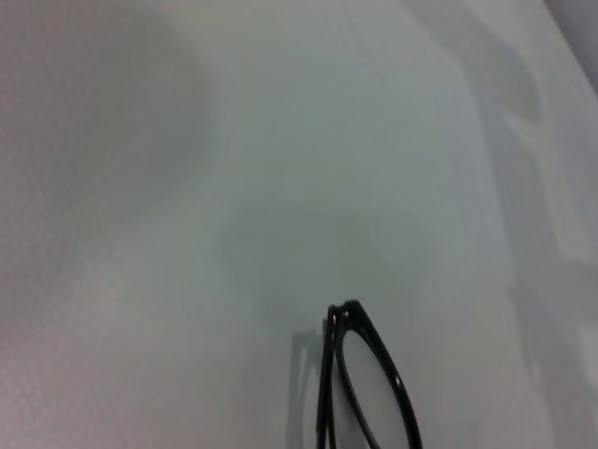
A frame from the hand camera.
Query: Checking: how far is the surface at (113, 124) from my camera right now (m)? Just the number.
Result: 0.195
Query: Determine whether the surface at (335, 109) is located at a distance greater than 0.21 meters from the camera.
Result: Yes.
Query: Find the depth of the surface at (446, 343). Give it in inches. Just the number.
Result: 11.2
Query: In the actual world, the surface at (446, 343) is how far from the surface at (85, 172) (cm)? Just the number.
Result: 18.0
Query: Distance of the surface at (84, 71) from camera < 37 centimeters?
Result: Yes.
